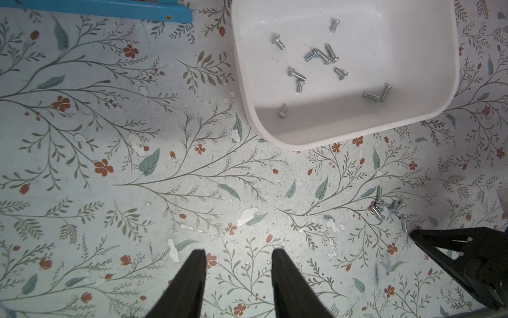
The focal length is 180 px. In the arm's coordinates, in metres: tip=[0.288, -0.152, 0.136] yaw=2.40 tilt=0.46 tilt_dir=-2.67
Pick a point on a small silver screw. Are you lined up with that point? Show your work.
Small silver screw: pixel (276, 41)
Going straight down, the gripper lands at: (225, 195)
Error right in the image ≈ 0.064 m
Error up in the image ≈ 0.181 m
Image right, in the arm's axes = (cos(yaw), sin(yaw)) = (cos(2.40), sin(2.40)) = (-0.737, 0.675)
Image up, in the arm's axes = (-sin(yaw), cos(yaw)) = (-0.675, -0.737)
Move = error right · image right + error up · image up = 0.064 · (-0.737, 0.675) + 0.181 · (-0.675, -0.737) = (-0.169, -0.090) m
Target = tip + move = (0.288, -0.152) + (-0.169, -0.090) = (0.119, -0.242) m
Distance to move = √((-0.169)² + (-0.090)²) = 0.191 m
Lined up (within 0.02 m)? 0.191 ≥ 0.02, so no
